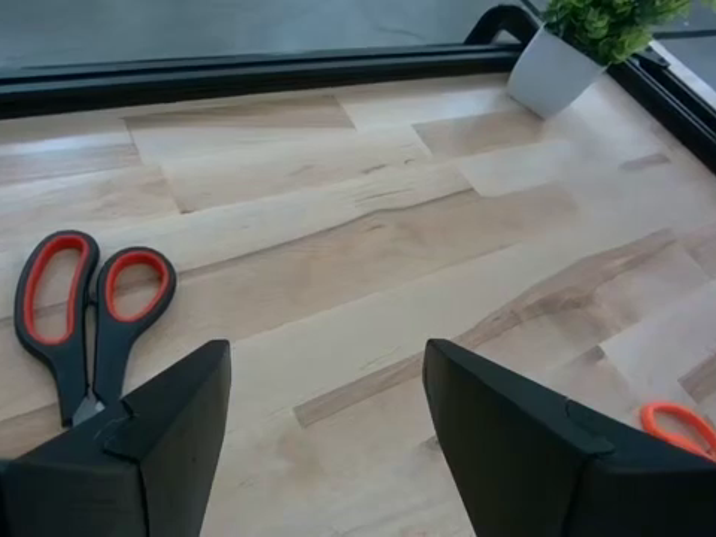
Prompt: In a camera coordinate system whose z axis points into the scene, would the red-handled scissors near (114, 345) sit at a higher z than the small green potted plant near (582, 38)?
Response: no

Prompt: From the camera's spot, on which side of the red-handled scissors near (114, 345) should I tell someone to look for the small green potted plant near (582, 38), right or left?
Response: right

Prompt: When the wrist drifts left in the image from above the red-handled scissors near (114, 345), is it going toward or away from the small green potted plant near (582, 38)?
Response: away from

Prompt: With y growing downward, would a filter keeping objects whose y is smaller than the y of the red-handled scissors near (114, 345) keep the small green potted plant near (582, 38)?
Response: yes

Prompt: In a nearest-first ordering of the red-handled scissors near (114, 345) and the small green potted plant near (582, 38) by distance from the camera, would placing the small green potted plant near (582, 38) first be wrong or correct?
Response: wrong

